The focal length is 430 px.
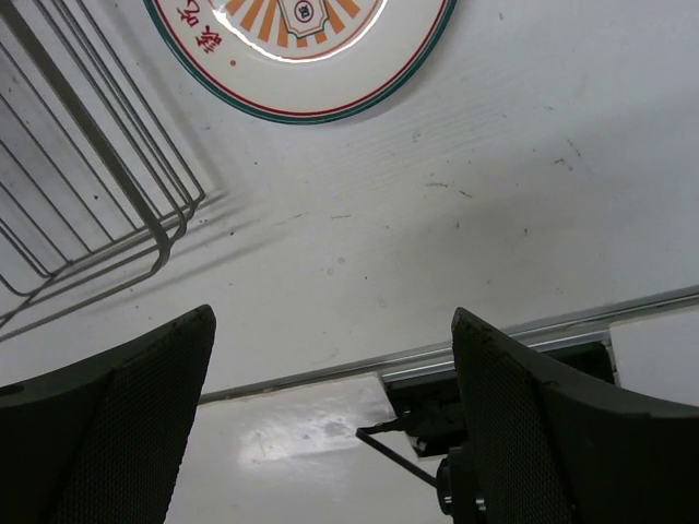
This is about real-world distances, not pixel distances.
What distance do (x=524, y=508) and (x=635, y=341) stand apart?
330 millimetres

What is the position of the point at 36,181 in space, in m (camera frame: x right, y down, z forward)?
(-0.285, -0.079, 0.385)

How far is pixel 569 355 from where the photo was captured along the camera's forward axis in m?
0.363

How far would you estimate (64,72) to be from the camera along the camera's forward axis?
1.080ft

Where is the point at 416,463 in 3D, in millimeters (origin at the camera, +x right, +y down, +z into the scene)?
(74, 215, 470)

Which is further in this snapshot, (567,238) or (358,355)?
(358,355)

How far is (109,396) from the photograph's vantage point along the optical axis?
0.276 feet

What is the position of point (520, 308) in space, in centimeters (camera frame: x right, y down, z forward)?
(14.3, 3.4, 35.9)

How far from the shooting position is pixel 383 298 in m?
0.378

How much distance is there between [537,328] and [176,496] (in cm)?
54.1

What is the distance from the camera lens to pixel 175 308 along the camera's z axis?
429 mm

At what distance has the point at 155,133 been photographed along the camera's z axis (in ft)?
1.117

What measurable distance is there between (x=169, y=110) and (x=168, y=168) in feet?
0.155

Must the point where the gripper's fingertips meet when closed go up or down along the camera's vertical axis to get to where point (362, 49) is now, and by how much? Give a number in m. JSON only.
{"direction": "up", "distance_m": 0.156}

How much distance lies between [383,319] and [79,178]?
0.299 metres

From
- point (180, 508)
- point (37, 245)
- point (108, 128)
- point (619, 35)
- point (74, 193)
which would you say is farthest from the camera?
point (180, 508)

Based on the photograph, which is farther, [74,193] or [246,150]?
[74,193]

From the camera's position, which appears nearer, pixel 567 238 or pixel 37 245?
pixel 567 238

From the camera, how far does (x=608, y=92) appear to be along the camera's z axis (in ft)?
0.891

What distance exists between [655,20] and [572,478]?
295mm

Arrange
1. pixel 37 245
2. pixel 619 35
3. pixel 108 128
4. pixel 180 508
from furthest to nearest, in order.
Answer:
1. pixel 180 508
2. pixel 37 245
3. pixel 108 128
4. pixel 619 35

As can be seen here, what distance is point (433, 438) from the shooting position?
44.4 centimetres

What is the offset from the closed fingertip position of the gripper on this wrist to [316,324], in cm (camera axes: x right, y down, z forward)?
(-2.6, 3.7, 25.7)

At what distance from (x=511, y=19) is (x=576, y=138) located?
8.9 centimetres

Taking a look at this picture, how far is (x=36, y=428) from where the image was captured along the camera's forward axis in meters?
0.065

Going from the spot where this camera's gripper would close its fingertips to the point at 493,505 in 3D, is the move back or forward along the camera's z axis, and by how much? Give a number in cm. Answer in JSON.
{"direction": "back", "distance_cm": 4.5}

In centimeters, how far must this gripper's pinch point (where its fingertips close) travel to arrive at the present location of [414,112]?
20.2
